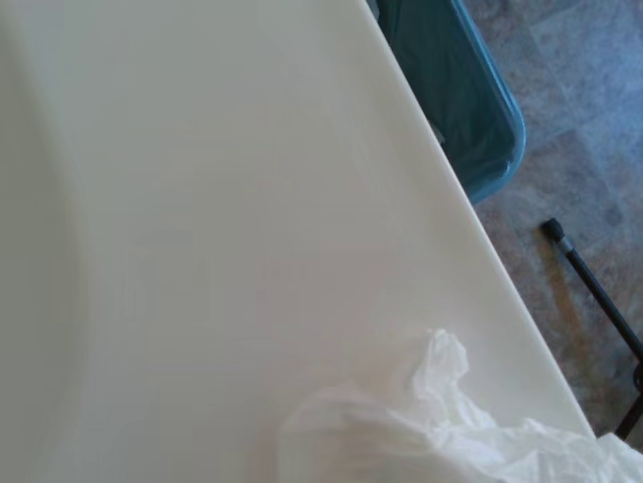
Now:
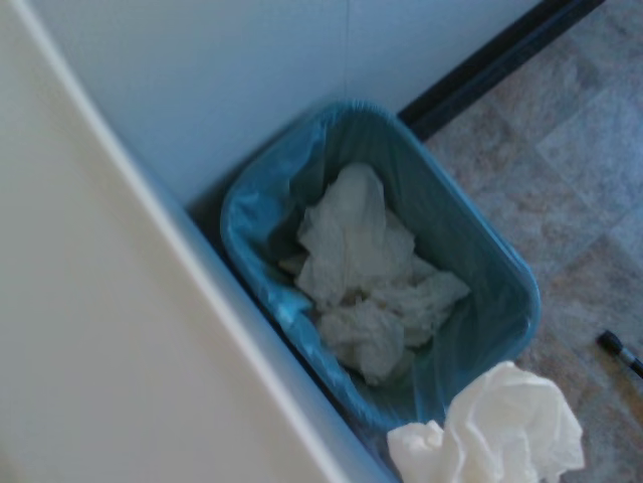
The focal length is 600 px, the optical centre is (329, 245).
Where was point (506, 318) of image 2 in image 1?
[483, 164]
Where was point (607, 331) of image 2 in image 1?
[552, 219]
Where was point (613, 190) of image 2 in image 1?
[592, 88]
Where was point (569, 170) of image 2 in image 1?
[556, 58]
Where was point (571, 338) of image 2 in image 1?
[517, 221]
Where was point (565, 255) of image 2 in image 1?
[531, 141]
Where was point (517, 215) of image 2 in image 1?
hidden
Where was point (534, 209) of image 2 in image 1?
[514, 90]
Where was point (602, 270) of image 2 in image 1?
[562, 163]
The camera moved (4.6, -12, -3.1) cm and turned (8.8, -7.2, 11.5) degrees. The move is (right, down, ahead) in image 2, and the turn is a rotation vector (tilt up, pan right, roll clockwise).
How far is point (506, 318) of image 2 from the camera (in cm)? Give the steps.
Match in image 1: (483, 164)
Lens distortion: small
Without the rotation = (483, 164) rotated by (-8.8, 7.2, -11.5) degrees = (553, 217)
Parallax in y = 217 - 318 = -101 px
Pixels from centre = 217 - 245 = -28 px
Depth = (focal length · move down - pixels from centre · move ahead) / parallax = (600 · (-12) - (-28) · (-3.1)) / (-101) = (-7200 - 86.8) / (-101) = -7286.8 / (-101) = 72.1 cm
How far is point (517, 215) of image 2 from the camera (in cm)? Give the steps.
Match in image 1: hidden, so can't triangulate
Depth ≈ 108.8 cm
